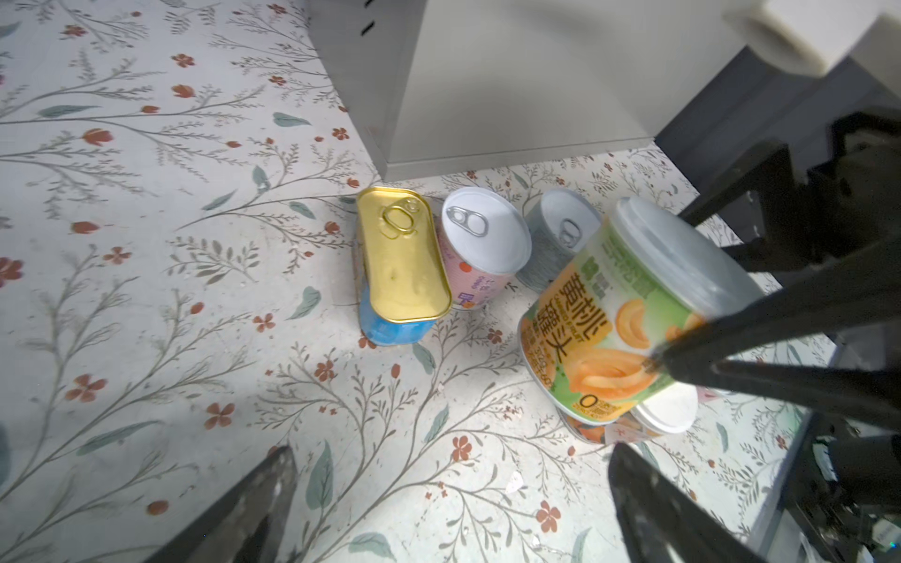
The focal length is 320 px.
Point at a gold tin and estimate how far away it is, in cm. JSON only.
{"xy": [395, 227], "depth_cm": 22.1}
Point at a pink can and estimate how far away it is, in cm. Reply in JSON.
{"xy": [483, 229], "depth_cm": 23.7}
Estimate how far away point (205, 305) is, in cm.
20.0
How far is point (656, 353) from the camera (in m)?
0.131
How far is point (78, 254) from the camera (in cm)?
18.7
